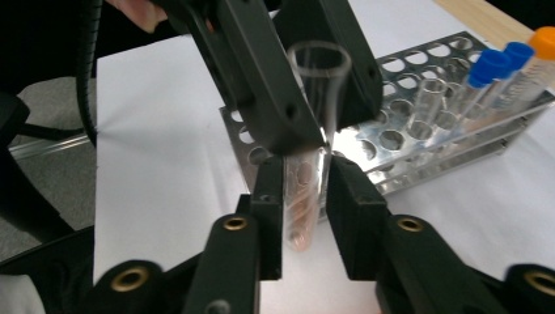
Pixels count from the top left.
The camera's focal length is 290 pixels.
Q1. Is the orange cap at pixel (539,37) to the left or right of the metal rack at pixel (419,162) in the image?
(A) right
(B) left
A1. (A)

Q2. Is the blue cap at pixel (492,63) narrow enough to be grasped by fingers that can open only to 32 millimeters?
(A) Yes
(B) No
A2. (A)

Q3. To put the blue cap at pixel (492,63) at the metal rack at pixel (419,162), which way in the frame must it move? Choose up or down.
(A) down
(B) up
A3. (A)

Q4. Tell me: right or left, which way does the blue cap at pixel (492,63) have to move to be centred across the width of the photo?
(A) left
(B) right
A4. (A)

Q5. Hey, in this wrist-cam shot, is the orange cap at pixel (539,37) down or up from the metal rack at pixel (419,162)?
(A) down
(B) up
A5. (B)

